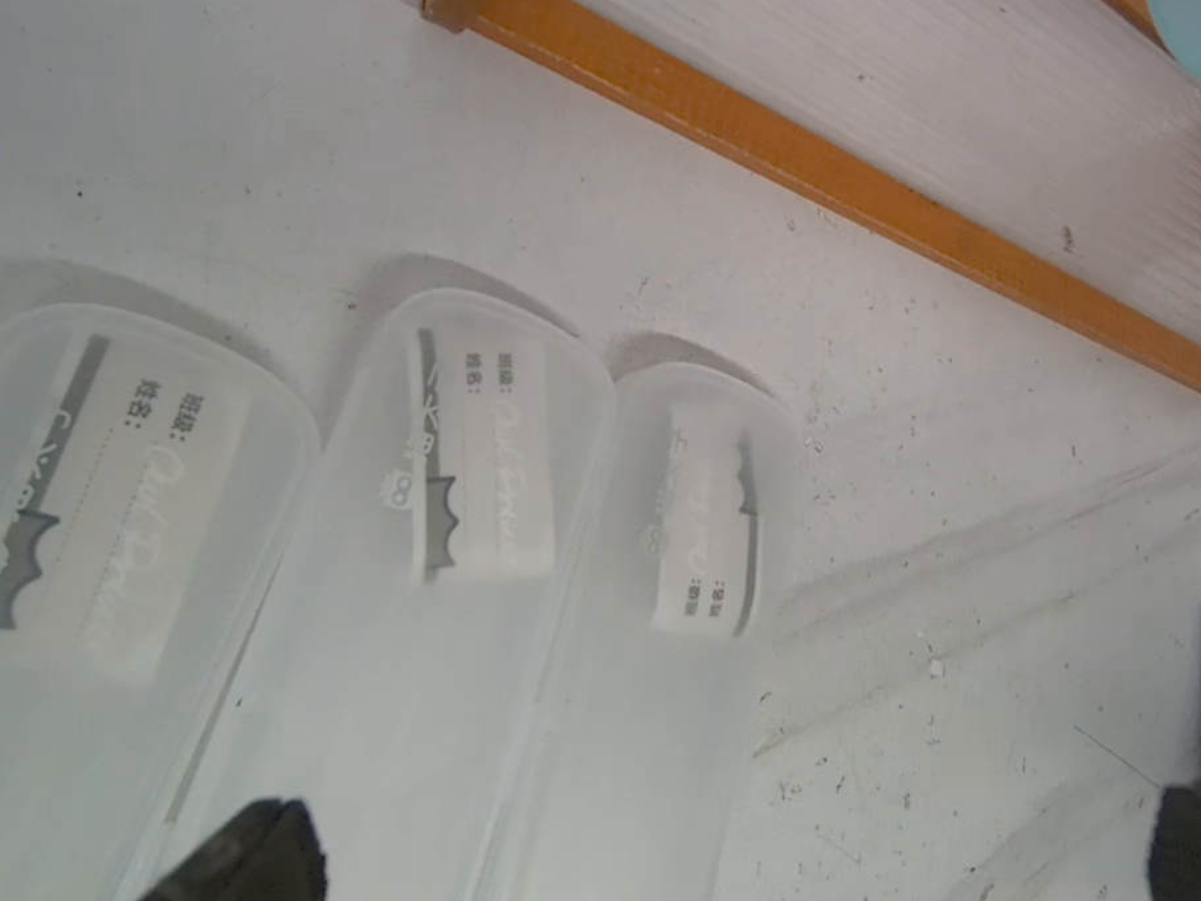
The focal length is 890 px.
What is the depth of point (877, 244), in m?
0.369
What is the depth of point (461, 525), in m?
0.259
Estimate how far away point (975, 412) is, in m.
0.394
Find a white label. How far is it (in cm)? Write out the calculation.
Location: (706, 528)
Edge pixels: (656, 520), (753, 524)
Size in pixels = √((753 - 656)² + (524 - 520)²) = 97 px
True size ≈ 3.2 cm
Depth = focal length · true size / size in pixels = 890 · 3.2 / 97 = 29.4 cm
